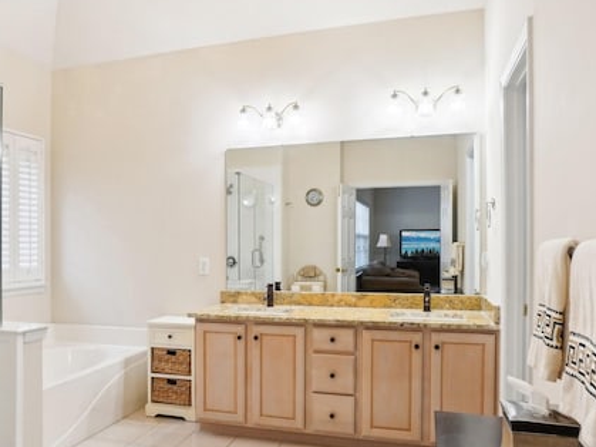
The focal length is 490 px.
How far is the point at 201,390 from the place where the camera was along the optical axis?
10.7 ft

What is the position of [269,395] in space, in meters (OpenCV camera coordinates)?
(-0.19, 1.12, 3.14)

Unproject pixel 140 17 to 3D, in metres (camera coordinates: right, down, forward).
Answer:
(-1.26, -1.63, 3.83)

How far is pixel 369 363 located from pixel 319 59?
2.23m

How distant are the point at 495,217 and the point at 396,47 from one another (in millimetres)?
1474

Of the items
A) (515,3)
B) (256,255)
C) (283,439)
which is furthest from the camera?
(256,255)

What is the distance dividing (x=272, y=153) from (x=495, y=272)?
1810mm

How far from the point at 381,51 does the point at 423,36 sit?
0.29 m

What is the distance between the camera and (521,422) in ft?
3.75

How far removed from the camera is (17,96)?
3842 millimetres

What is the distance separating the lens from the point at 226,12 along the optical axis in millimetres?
3731

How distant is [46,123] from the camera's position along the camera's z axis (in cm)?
415

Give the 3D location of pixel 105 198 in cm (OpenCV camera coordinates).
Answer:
(-165, -21, 407)

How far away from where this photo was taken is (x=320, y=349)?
10.1ft

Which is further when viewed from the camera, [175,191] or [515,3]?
[175,191]

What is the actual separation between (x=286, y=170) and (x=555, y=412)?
280cm

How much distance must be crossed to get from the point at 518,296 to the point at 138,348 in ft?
9.27

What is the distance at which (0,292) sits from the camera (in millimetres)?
2455

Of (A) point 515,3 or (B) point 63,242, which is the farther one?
(B) point 63,242

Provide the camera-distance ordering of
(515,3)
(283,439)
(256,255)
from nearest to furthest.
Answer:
1. (515,3)
2. (283,439)
3. (256,255)

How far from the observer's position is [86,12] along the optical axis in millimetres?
3852

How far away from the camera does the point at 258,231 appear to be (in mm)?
3805
